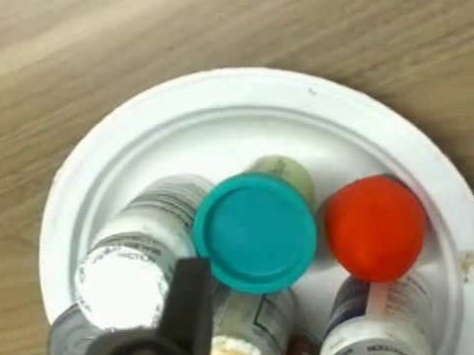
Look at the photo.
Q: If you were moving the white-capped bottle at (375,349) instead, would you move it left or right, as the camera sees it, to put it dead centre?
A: left
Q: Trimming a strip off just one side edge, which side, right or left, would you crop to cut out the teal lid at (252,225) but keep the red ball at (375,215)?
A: left
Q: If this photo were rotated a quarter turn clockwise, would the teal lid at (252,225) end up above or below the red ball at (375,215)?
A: above
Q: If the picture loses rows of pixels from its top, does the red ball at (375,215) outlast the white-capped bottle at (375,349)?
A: no
